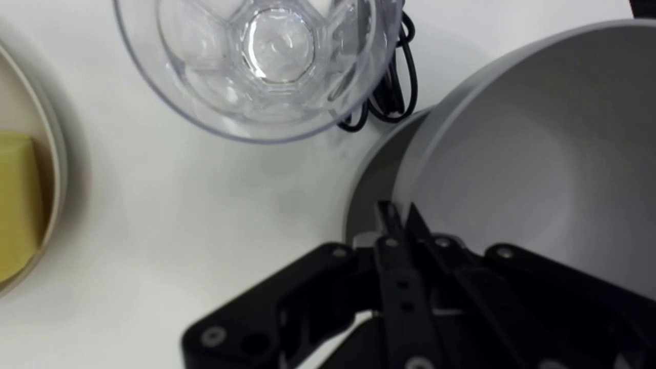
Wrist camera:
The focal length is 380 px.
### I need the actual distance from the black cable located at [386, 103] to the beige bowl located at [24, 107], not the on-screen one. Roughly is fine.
Straight line: 0.25 m.

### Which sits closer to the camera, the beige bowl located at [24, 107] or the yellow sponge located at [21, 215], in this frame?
The yellow sponge sits closer.

